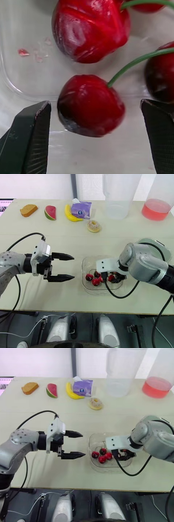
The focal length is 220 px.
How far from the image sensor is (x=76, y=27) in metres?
0.081

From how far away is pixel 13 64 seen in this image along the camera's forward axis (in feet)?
0.342

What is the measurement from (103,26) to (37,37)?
3.5 centimetres

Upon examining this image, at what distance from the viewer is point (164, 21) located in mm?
99

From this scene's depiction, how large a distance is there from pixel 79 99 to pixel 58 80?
0.019 meters

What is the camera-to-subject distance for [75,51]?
8.6 centimetres

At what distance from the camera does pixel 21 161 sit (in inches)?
2.40

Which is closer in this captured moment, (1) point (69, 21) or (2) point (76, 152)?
(1) point (69, 21)

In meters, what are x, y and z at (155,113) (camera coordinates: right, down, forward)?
(0.028, 0.011, 0.092)

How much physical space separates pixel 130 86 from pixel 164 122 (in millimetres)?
28

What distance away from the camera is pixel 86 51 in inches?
3.33

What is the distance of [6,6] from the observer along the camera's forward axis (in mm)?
95

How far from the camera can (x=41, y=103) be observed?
0.103m

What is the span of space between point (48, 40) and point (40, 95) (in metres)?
0.028

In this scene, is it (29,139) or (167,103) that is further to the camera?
(167,103)

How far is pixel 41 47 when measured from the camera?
0.102m

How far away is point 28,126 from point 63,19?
0.137 feet

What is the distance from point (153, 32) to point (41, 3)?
5.1cm

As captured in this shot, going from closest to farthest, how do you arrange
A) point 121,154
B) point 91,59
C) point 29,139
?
point 29,139, point 91,59, point 121,154

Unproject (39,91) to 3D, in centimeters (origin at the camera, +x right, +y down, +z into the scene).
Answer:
(-2.4, 0.2, 10.9)

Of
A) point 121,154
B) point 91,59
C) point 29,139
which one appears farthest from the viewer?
point 121,154

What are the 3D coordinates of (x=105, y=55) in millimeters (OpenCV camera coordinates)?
(7, -13, 88)
